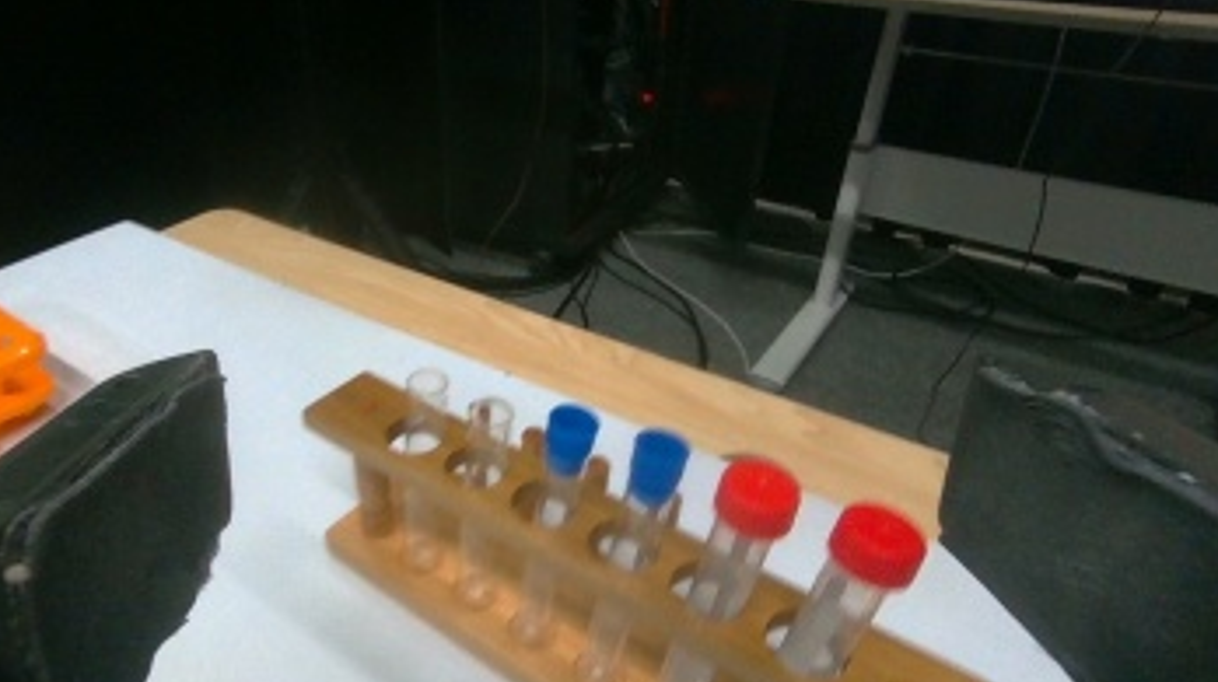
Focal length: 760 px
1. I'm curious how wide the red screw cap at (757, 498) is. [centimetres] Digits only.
2
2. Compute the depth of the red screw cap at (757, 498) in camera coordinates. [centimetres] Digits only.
20
